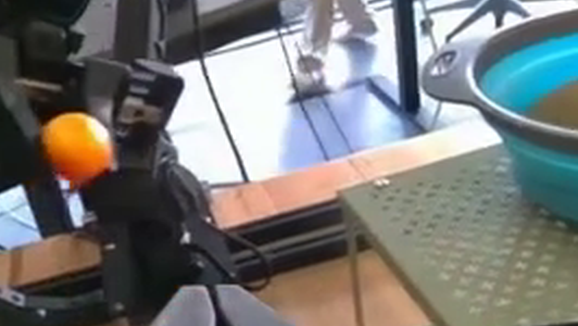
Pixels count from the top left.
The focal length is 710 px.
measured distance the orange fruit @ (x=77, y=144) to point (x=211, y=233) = 41.8 centimeters
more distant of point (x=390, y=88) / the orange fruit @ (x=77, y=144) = point (x=390, y=88)
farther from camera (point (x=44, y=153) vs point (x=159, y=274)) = point (x=159, y=274)
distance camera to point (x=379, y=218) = 47.4 centimeters
